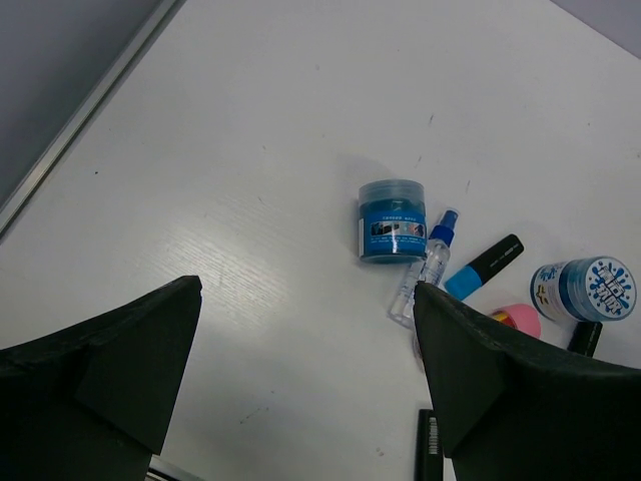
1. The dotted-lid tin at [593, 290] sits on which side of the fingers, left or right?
right
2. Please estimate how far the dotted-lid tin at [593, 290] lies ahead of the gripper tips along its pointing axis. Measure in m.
0.121 metres
